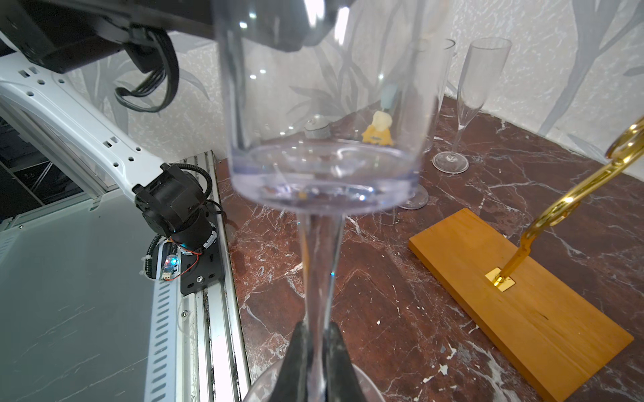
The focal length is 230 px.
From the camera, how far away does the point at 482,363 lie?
0.267 meters

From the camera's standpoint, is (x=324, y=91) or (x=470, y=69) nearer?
(x=324, y=91)

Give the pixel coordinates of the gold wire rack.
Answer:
(557, 208)

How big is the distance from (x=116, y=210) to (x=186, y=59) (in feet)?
1.234

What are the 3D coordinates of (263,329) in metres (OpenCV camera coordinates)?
(-0.074, 0.171, 0.326)

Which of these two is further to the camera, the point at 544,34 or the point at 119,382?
the point at 544,34

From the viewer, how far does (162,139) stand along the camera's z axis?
0.612 metres

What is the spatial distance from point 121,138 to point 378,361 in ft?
1.449

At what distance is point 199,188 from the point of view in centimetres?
35.7

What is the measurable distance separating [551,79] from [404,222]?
45.6cm

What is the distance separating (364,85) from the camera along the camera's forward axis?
10.6 centimetres

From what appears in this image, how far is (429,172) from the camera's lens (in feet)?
1.579

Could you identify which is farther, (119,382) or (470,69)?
(470,69)

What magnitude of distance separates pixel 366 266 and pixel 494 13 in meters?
0.644

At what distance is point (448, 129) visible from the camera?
1.862ft

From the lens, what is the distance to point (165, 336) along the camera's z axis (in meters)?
0.336

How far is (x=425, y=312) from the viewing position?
311 mm

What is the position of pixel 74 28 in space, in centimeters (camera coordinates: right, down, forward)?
(-15.4, -10.5, 14.5)
